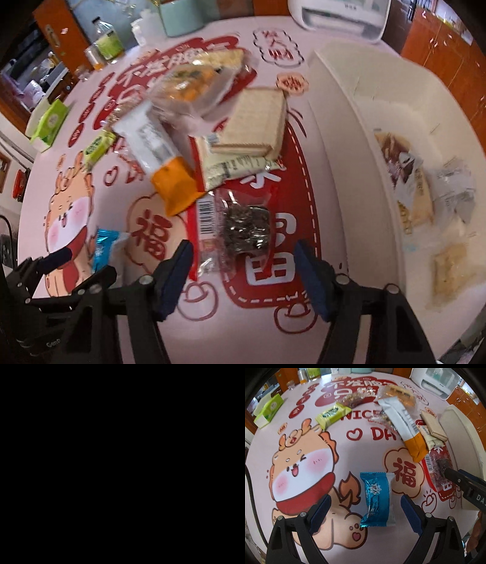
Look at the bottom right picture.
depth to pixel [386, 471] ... 14cm
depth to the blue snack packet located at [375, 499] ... 11cm
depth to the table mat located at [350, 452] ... 15cm
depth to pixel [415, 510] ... 7cm
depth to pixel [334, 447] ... 15cm
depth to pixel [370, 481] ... 12cm
